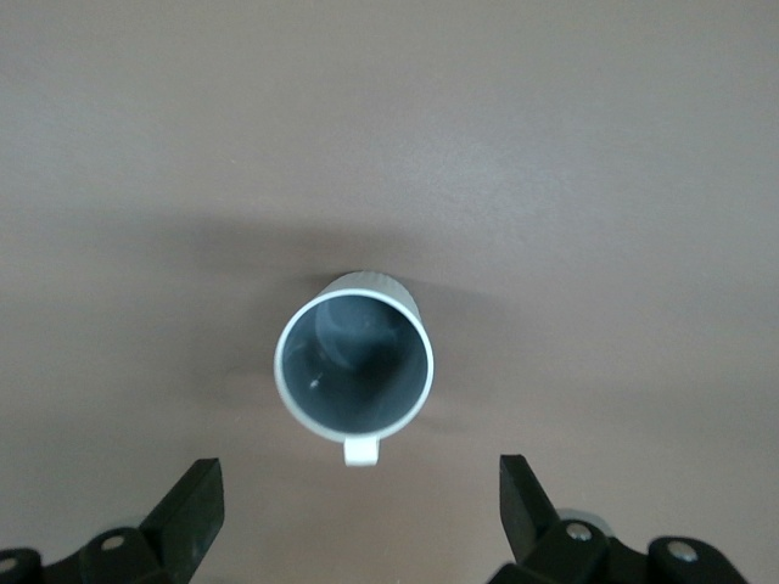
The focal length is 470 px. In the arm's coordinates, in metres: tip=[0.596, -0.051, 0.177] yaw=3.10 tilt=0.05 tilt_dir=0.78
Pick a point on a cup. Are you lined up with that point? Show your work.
Cup: at (353, 361)
Spot straight below the gripper: (383, 340)
Error right in the image: about -0.022 m
Error up in the image: about -0.017 m
Image right, in the arm's axes = (cos(yaw), sin(yaw)) = (cos(3.10), sin(3.10)) = (-0.999, 0.042)
Image up, in the arm's axes = (-sin(yaw), cos(yaw)) = (-0.042, -0.999)
Move = error right * image right + error up * image up = -0.022 * (-0.999, 0.042) + (-0.017) * (-0.042, -0.999) = (0.023, 0.016) m
Goal = tip + move = (0.596, -0.051) + (0.023, 0.016) = (0.619, -0.035) m
Length of the move = sqrt(0.023^2 + 0.016^2) = 0.028 m
Lined up (within 0.02 m)? 0.028 >= 0.02, so no
